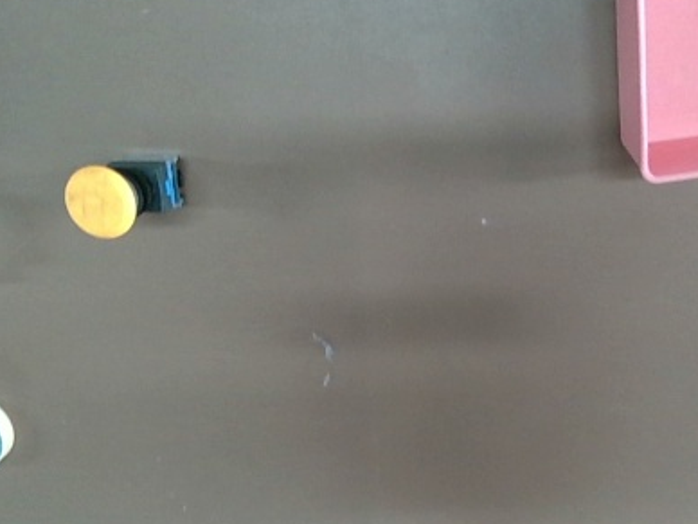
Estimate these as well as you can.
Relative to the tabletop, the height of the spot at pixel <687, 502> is 0.0 cm.
